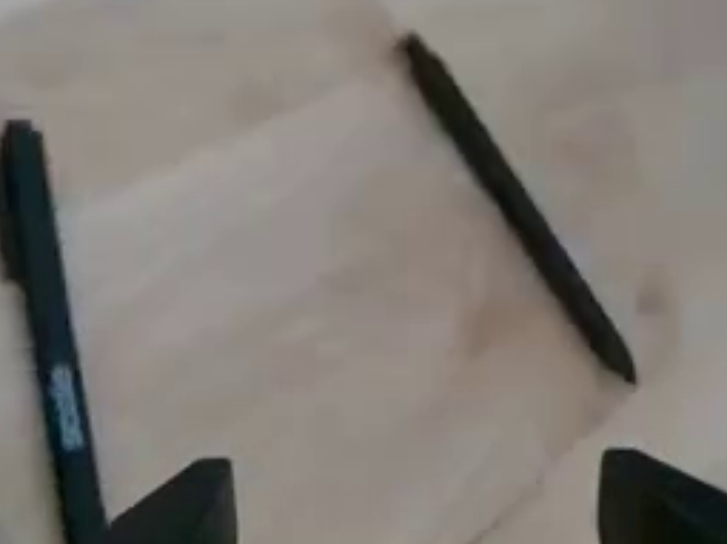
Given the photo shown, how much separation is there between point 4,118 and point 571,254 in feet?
0.630

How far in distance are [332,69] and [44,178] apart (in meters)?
0.097

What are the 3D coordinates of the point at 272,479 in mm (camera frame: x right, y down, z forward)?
(-25, 56, 243)

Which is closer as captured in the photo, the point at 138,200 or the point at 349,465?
the point at 138,200

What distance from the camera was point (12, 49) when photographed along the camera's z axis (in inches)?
8.65

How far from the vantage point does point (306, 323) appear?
25.6 cm

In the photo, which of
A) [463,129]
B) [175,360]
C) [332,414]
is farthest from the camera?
[463,129]

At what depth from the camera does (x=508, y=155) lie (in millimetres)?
313

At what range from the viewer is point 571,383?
1.031ft

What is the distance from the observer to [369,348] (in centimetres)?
26.8

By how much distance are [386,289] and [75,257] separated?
0.093 metres

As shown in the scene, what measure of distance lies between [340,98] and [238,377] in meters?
0.090

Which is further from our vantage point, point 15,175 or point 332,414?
point 332,414

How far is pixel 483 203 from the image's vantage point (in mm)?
303

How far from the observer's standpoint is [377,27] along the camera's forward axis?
28.8 centimetres

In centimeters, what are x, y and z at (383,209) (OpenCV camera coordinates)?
(0.5, -1.8, 27.8)

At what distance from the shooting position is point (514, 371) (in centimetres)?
30.0

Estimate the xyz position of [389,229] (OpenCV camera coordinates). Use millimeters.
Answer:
(7, -12, 279)

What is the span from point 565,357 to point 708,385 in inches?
3.09

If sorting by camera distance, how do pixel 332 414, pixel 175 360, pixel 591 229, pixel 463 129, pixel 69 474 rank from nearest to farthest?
pixel 69 474, pixel 175 360, pixel 332 414, pixel 463 129, pixel 591 229

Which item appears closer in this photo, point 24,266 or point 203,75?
point 24,266

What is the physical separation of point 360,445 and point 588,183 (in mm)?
136

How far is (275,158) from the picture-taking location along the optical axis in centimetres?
25.9
